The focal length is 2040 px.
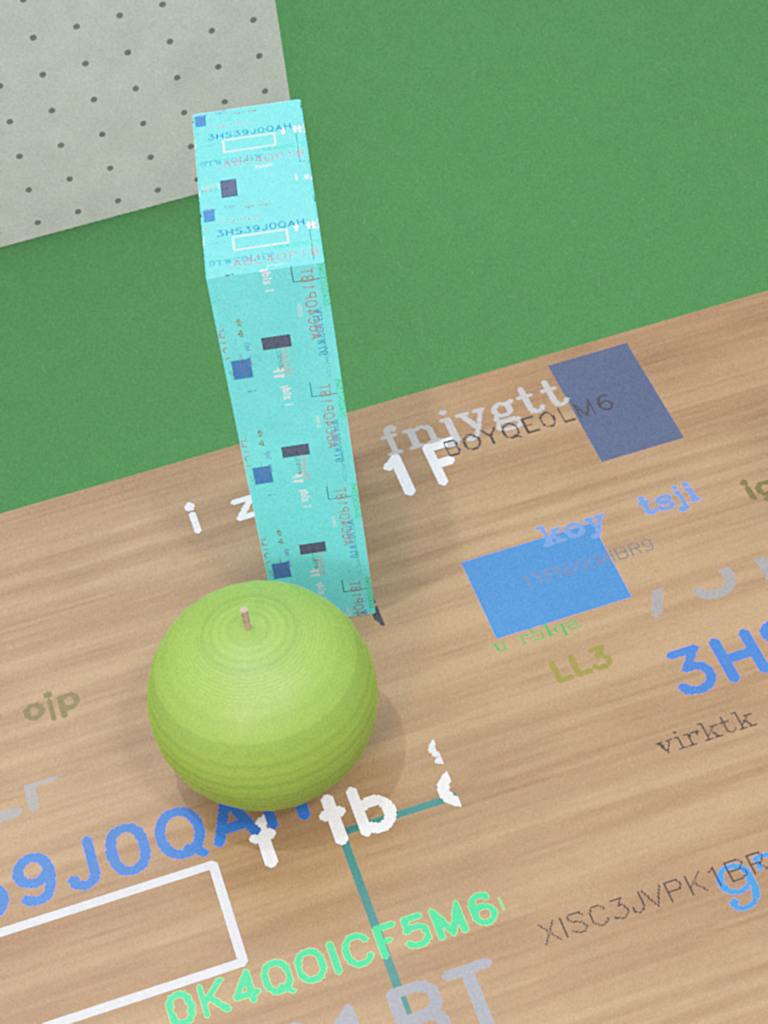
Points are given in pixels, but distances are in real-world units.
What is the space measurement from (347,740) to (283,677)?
0.034 m

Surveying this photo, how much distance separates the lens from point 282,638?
2.271ft

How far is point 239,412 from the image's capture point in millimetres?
704

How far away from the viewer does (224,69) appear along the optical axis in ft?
7.048

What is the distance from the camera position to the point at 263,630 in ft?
2.275

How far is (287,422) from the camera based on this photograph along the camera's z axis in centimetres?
71.0

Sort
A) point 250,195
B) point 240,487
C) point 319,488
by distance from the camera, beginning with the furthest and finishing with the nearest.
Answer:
point 240,487, point 319,488, point 250,195

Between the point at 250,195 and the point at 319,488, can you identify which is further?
the point at 319,488

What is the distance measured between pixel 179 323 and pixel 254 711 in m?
1.466

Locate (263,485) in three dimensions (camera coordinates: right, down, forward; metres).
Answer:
(-0.043, -0.010, 0.732)

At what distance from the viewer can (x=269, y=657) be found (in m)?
0.688

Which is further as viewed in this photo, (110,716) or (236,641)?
(110,716)

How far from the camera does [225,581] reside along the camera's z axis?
810mm

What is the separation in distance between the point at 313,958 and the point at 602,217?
1568 millimetres

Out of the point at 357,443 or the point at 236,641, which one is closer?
the point at 236,641

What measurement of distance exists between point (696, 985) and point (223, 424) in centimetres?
138.3

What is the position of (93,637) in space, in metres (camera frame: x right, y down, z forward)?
(-0.114, 0.049, 0.797)

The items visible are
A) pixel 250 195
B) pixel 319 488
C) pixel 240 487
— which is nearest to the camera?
pixel 250 195

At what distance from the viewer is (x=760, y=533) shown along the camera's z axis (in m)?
0.802

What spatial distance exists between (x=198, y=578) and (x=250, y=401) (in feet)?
0.434

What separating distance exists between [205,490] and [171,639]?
14.7cm

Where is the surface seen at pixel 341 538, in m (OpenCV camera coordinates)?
(-0.016, 0.010, 0.757)

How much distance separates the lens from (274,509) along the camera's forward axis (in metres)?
0.742
